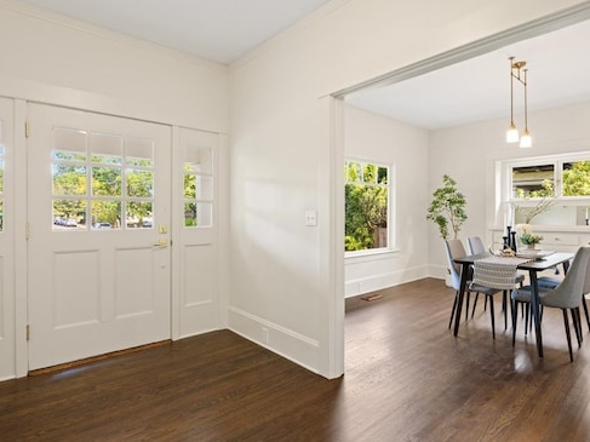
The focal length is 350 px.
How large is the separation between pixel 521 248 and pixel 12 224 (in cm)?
505

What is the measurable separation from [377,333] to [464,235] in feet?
11.3

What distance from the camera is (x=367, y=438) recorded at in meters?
1.94

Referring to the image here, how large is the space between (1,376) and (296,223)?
94.9 inches

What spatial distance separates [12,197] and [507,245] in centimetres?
468

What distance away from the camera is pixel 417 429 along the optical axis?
2.02m

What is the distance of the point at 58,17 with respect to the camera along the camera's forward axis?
2.76 metres

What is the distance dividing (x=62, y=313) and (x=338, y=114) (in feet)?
8.79

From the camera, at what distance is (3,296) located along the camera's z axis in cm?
265

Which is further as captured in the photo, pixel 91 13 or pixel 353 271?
pixel 353 271

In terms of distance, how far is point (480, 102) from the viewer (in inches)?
188

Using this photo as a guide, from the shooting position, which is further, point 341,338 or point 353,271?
point 353,271

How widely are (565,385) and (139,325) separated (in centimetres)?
339

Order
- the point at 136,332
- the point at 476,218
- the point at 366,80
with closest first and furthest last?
1. the point at 366,80
2. the point at 136,332
3. the point at 476,218

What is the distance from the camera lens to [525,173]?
5532 millimetres

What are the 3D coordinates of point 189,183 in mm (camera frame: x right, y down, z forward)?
(-1040, -377, 3530)

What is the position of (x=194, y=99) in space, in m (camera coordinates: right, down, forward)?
(-0.99, -1.20, 3.50)

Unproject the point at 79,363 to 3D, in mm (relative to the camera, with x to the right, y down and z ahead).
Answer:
(-1717, 1136, 2913)

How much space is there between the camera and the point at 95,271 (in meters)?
3.03

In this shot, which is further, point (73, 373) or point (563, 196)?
point (563, 196)

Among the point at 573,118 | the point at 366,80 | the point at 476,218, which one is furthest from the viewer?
the point at 476,218

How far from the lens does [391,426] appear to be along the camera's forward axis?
2040 mm

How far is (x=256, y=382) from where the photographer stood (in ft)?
8.49
